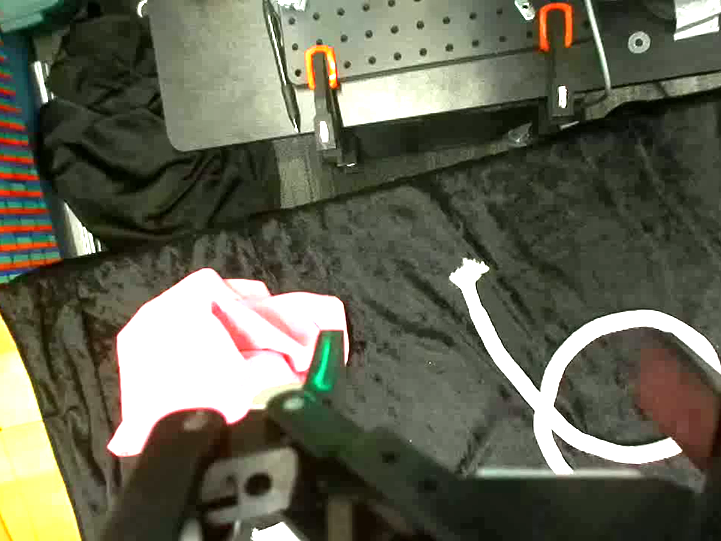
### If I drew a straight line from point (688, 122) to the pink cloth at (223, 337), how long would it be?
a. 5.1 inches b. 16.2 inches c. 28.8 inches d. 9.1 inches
b.

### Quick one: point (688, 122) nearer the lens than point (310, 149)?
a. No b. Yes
b.

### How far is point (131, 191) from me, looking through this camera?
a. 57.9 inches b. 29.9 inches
a.

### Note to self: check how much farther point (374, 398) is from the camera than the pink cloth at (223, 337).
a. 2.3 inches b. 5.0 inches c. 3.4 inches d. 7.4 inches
c.

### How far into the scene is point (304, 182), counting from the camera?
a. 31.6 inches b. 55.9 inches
b.

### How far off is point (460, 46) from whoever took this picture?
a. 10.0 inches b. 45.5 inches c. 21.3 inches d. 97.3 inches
c.

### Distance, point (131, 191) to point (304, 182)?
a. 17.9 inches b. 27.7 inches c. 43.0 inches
a.

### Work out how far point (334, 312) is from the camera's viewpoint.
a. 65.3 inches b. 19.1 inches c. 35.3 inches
b.

